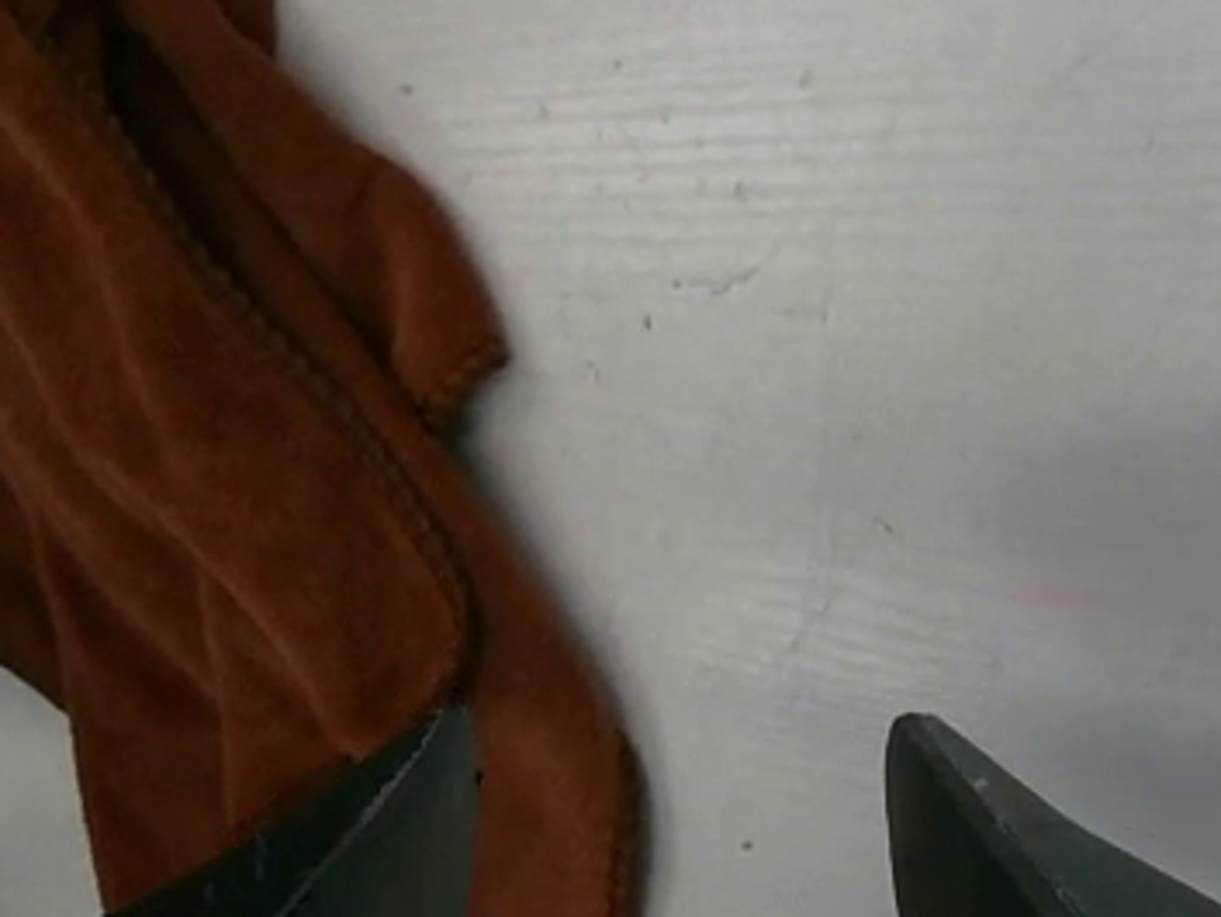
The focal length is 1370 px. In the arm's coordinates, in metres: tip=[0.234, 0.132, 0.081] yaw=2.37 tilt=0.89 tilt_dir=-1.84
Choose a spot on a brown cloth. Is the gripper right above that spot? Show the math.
Brown cloth: at (153, 333)
Spot straight below the gripper: (924, 645)
Offset right in the image ≈ -0.124 m
Offset up in the image ≈ 0.050 m
Image right, in the arm's axes = (cos(yaw), sin(yaw)) = (cos(2.37), sin(2.37)) = (-0.717, 0.697)
Image up, in the arm's axes = (-sin(yaw), cos(yaw)) = (-0.697, -0.717)
Move = offset right × image right + offset up × image up = -0.124 × (-0.717, 0.697) + 0.050 × (-0.697, -0.717) = (0.054, -0.122) m
Target = tip + move = (0.234, 0.132) + (0.054, -0.122) = (0.288, 0.010) m
Distance to move = √(0.054² + (-0.122)²) = 0.133 m
Lined up (within 0.02 m)? 0.133 ≥ 0.02, so no
